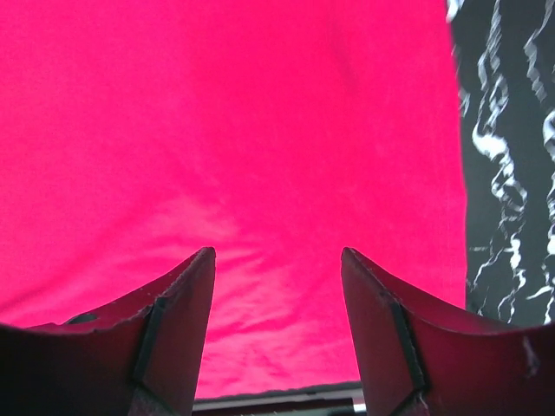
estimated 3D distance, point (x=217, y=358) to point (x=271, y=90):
0.280 meters
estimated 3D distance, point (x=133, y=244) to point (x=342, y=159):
0.206 meters
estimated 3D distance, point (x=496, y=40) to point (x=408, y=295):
0.248 meters
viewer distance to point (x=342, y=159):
0.282 meters
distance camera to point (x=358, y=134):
0.274 meters
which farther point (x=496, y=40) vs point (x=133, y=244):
Point (x=133, y=244)
